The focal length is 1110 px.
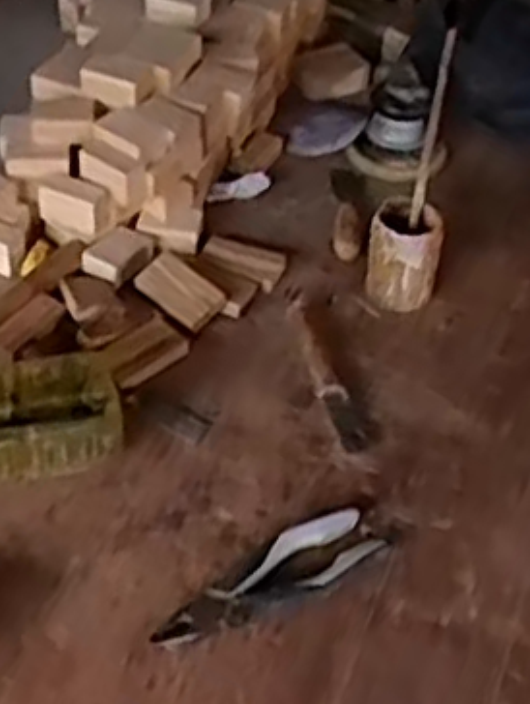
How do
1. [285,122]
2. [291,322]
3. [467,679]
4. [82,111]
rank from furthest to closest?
[285,122] > [82,111] > [291,322] > [467,679]

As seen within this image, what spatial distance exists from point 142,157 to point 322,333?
0.249 metres

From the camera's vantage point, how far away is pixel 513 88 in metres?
1.303

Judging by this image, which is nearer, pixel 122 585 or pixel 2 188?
pixel 122 585

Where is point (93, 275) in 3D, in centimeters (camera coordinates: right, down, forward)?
(-16.8, -7.5, 109.3)

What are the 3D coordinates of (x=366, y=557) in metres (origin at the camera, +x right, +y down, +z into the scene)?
(0.079, 0.160, 0.864)

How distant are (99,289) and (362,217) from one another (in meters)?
0.299

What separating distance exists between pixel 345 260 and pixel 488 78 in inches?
13.40

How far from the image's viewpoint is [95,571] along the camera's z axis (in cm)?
85.7

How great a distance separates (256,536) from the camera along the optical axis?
35.12 inches

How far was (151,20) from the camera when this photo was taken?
4.026 feet

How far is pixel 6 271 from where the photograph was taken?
1109mm

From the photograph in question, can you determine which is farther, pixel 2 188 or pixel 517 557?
pixel 2 188

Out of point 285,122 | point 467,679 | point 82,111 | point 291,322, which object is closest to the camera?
point 467,679

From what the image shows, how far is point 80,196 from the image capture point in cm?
111.3

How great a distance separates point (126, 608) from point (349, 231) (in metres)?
0.499

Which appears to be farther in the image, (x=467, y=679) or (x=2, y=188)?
(x=2, y=188)

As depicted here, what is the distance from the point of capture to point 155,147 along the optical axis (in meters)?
1.114

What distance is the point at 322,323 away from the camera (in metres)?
1.085

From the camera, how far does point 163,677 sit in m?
0.793

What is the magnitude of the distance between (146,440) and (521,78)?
0.672 metres

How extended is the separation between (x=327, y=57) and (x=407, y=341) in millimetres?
475

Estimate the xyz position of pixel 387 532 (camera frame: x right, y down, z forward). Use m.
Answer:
(0.099, 0.146, 0.898)
